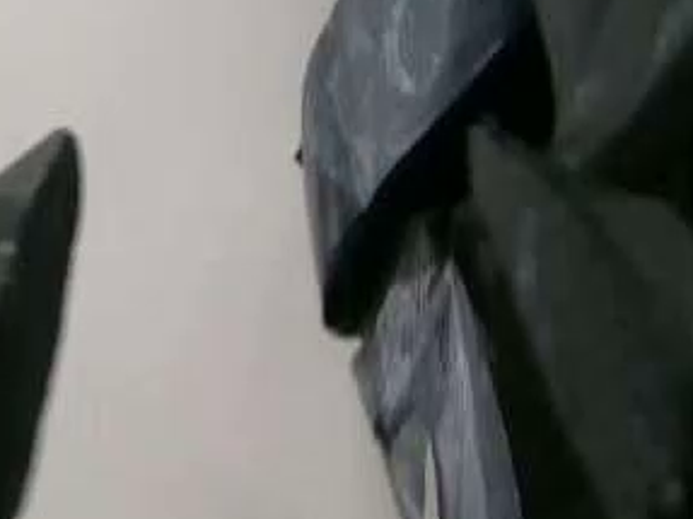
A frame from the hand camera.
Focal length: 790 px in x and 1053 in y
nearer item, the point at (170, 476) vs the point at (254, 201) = point at (254, 201)
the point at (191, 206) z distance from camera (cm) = 40.3
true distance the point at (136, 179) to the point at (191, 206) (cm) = 3.3
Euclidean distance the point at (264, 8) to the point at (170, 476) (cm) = 22.4
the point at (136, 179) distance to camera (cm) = 40.7
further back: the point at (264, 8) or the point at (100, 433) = point at (100, 433)
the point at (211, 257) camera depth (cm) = 41.0
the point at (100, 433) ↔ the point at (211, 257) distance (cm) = 12.9
